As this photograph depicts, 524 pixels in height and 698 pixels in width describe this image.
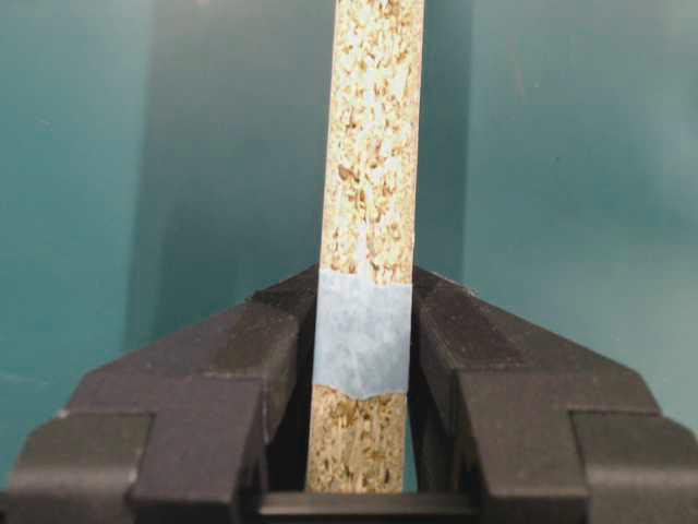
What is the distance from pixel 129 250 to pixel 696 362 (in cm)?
13.2

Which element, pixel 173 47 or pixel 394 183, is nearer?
pixel 394 183

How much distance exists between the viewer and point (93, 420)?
7.3 cm

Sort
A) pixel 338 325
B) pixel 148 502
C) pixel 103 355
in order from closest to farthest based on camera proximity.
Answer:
pixel 148 502, pixel 338 325, pixel 103 355

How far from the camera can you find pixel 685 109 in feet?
0.54

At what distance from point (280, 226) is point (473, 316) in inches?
2.57

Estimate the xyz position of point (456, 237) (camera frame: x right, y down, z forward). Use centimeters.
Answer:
(2.8, -0.5, 16.1)

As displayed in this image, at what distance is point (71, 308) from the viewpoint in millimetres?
157

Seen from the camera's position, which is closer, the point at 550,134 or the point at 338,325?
the point at 338,325

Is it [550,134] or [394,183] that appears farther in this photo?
[550,134]

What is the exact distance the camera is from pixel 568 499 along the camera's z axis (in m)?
0.06

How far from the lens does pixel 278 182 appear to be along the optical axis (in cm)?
16.1

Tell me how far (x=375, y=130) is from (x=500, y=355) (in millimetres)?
54

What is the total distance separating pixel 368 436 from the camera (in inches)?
4.59

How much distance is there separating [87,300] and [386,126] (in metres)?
0.08

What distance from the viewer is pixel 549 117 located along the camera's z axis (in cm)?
16.5

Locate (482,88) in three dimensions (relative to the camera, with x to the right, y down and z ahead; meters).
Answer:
(0.035, -0.040, 0.165)

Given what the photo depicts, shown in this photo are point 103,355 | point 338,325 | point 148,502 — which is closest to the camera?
point 148,502

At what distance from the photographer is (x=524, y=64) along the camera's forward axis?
16.6cm

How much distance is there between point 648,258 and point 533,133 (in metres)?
0.04

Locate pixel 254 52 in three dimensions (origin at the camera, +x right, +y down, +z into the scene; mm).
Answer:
(-19, -49, 165)

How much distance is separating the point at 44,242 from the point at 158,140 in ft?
0.12

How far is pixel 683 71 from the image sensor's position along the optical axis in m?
0.17
